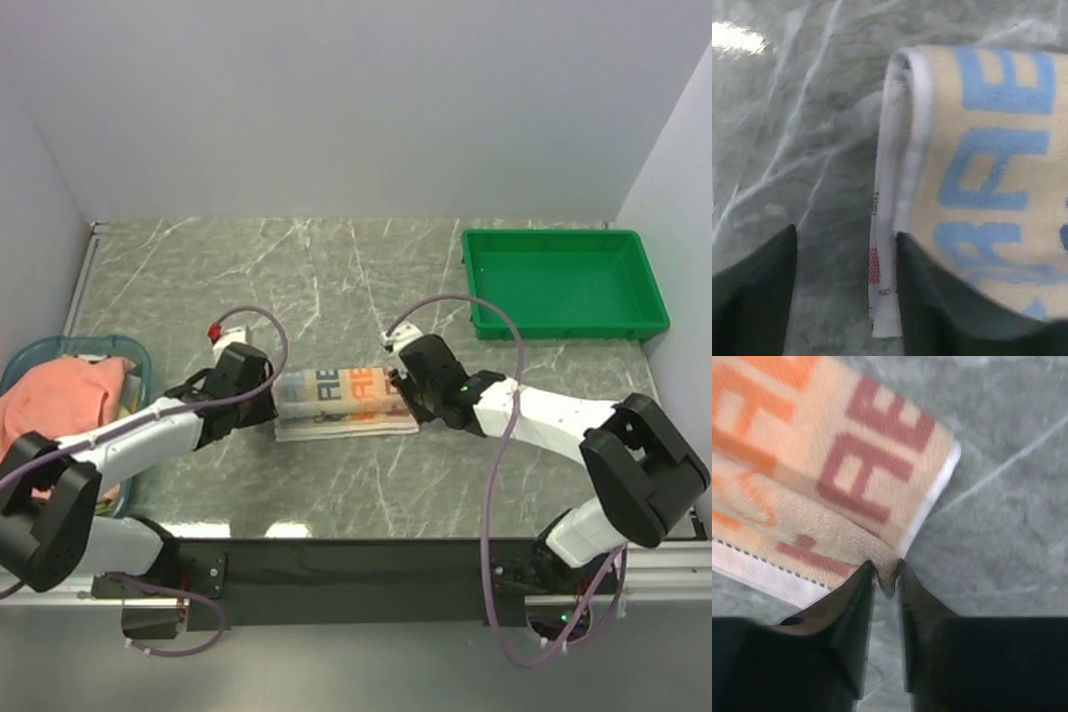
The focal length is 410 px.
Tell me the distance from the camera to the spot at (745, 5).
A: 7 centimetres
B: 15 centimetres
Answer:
B
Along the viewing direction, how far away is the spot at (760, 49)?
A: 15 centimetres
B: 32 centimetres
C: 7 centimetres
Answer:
A
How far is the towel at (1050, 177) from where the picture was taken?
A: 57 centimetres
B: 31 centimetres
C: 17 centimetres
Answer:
C
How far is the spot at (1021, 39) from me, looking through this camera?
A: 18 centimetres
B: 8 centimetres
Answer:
A
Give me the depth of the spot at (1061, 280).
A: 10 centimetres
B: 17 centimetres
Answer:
B
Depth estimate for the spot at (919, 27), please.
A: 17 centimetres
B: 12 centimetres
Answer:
A
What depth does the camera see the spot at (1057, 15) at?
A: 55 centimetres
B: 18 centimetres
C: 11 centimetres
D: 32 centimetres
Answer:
B
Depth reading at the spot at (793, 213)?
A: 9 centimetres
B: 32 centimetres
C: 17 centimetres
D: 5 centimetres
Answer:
C
